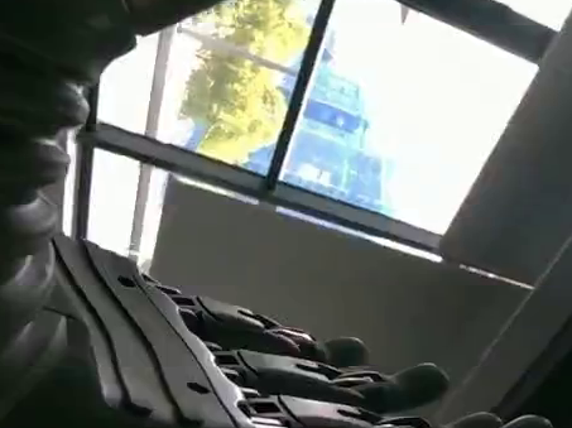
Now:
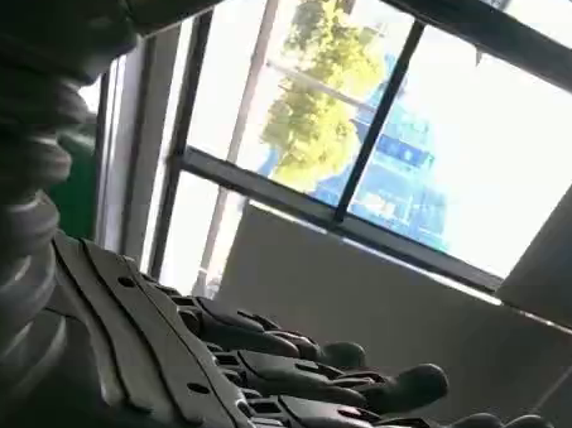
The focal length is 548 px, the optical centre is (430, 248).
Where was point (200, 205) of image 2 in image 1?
[121, 183]
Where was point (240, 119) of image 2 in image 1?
[155, 91]
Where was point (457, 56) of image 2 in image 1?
[382, 13]
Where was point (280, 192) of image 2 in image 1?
[206, 165]
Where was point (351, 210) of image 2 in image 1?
[284, 179]
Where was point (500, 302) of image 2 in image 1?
[441, 258]
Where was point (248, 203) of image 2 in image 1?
[172, 179]
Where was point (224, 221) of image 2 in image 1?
[150, 200]
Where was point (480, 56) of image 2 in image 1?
[406, 12]
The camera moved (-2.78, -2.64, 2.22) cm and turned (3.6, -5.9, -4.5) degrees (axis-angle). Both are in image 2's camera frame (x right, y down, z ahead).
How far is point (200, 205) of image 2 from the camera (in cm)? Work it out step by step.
Same point in image 1: (121, 183)
Lens distortion: small
Corrected for the turn = (121, 183) rotated by (-3.6, 5.9, 4.5) degrees = (197, 200)
Shift in y = 200 - 205 = -5 px, too small to triangulate
Estimated depth ≈ 313.1 cm
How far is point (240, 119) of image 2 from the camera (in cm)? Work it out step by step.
Same point in image 1: (155, 91)
Lens distortion: small
Corrected for the turn = (155, 91) rotated by (-3.6, 5.9, 4.5) degrees = (237, 116)
Shift in x = 237 - 240 = -3 px, too small to triangulate
Estimated depth ≈ 290.6 cm
